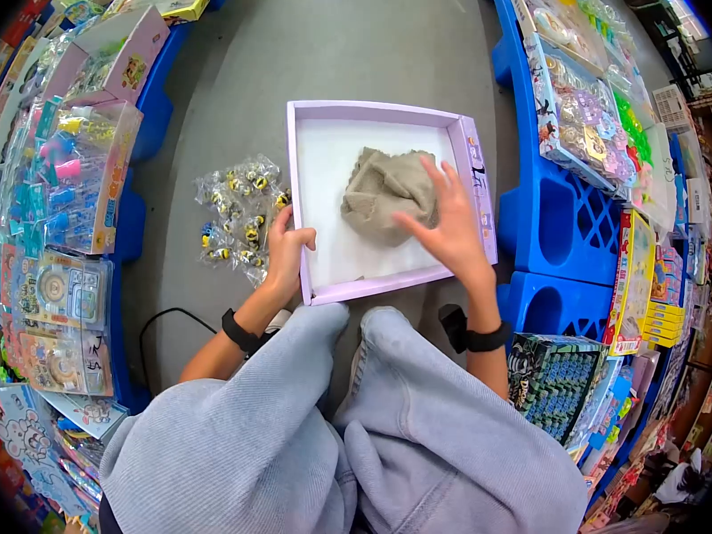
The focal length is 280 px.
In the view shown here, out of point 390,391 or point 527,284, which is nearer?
point 390,391

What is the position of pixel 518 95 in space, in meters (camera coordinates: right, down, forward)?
(0.302, -0.316, 0.367)

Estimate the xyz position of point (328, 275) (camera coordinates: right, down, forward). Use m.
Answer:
(-0.040, 0.013, 0.402)

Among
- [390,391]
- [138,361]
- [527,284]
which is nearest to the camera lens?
[390,391]

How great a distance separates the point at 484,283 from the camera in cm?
28.2

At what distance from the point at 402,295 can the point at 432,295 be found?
6.0 cm

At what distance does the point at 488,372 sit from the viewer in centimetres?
29.1

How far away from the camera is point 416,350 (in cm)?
24.5

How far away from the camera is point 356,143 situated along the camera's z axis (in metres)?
0.397

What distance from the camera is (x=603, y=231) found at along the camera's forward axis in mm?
391

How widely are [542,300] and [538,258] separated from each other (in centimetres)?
14.1

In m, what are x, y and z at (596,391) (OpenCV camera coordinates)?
(0.539, 0.282, 0.383)

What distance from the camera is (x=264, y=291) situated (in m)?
0.318

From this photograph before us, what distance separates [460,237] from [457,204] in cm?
4.0

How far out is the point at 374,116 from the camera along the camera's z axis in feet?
1.324

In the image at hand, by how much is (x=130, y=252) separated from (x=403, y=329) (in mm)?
448

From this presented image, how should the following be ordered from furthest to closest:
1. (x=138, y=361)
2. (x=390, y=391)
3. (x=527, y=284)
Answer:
1. (x=138, y=361)
2. (x=527, y=284)
3. (x=390, y=391)

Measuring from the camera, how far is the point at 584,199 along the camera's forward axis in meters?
0.378

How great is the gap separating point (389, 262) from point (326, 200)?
0.445 feet

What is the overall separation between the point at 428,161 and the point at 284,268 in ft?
0.709

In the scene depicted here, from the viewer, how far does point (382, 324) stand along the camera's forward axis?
1.084ft

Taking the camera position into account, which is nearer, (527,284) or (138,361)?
(527,284)
